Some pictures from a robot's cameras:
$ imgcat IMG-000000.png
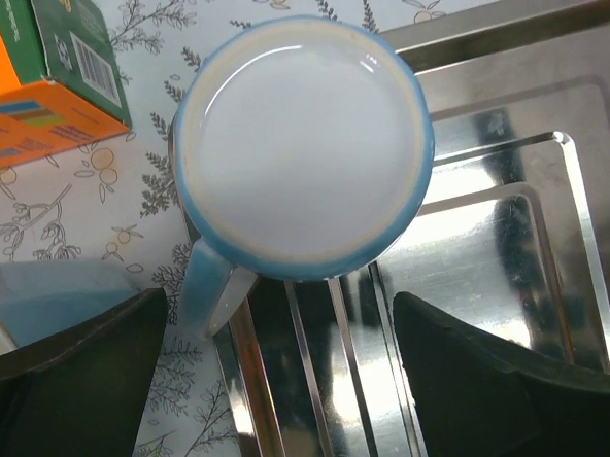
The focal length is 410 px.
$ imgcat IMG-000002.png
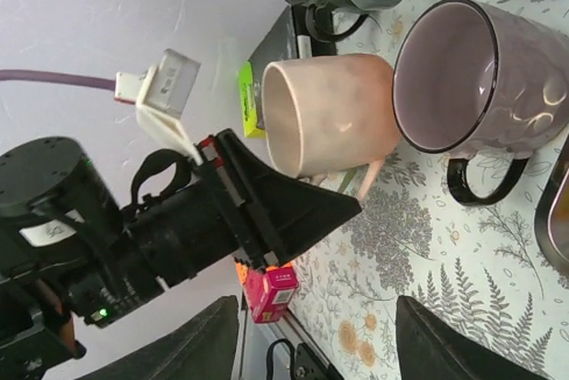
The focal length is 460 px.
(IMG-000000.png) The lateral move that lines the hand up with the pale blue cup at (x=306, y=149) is 8 millimeters right.
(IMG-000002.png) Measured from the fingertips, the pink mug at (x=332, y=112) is 199 millimeters away.
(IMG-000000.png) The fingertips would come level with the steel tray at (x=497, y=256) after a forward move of 46 millimeters.
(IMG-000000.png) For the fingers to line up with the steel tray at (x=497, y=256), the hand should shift 109 millimeters right.
